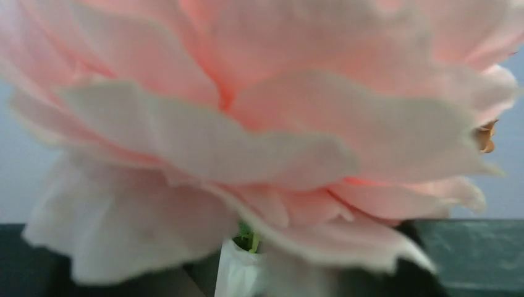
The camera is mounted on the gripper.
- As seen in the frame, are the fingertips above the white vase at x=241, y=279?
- Yes.
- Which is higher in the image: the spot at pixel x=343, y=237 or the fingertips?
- The fingertips.
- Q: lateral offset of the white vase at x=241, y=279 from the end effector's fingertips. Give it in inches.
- 0.7 in to the left.
